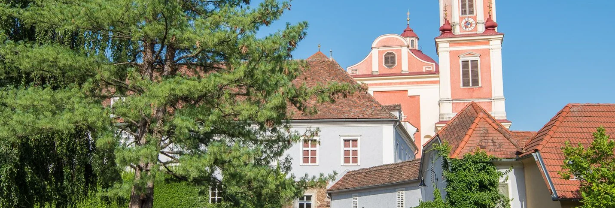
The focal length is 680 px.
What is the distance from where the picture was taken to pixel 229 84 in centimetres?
1350

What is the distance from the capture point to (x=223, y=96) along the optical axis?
45.2 feet

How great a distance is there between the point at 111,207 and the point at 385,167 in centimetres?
1054

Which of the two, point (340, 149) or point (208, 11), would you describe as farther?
point (340, 149)

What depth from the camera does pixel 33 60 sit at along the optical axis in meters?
13.1

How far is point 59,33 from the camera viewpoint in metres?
14.4

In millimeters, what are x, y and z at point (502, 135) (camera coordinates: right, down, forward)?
(4499, 724, 15710)

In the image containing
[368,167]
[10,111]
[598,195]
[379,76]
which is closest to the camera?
[598,195]

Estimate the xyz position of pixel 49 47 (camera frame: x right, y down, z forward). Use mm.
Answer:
(-5057, -1101, 13143)

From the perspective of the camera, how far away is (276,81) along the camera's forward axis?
44.5 ft

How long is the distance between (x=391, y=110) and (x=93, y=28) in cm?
1758

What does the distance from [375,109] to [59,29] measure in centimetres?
1641

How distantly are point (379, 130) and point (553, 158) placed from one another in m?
13.6

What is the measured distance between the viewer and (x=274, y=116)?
537 inches

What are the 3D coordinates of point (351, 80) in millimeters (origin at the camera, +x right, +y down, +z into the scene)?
(1742, -919, 26827)

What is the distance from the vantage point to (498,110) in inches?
1488

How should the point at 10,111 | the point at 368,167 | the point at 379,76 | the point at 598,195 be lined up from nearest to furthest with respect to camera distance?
the point at 598,195 < the point at 10,111 < the point at 368,167 < the point at 379,76

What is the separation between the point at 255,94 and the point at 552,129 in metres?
6.45

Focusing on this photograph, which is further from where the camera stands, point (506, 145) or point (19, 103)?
point (506, 145)

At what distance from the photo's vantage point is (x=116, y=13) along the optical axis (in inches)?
506

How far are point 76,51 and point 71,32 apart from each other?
643mm

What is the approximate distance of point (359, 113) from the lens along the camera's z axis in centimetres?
2761

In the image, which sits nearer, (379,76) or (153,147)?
(153,147)
